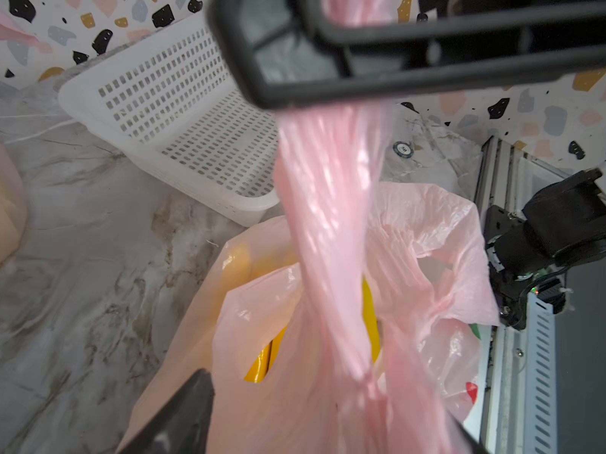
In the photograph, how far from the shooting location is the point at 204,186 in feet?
0.811

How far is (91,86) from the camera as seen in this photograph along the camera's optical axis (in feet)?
0.961

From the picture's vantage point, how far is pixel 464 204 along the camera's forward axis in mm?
212

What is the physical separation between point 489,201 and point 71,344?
25.07 inches

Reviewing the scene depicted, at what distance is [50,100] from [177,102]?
19.6cm

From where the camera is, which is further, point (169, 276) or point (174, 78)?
point (174, 78)

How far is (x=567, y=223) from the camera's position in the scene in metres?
0.288

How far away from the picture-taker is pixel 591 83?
0.463m

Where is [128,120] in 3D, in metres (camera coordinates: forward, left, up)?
(0.339, 0.228, 0.130)

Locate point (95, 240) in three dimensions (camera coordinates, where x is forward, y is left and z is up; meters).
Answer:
(0.304, 0.248, -0.016)

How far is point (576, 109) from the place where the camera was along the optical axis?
493 millimetres

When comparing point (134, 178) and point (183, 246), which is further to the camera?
point (134, 178)

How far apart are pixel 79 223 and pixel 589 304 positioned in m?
0.742

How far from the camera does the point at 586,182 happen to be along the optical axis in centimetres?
28.3

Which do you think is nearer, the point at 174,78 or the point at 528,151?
the point at 174,78

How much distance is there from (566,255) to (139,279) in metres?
0.496

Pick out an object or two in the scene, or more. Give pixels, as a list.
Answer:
- raised handle (325, 196)

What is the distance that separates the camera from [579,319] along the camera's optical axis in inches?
15.02
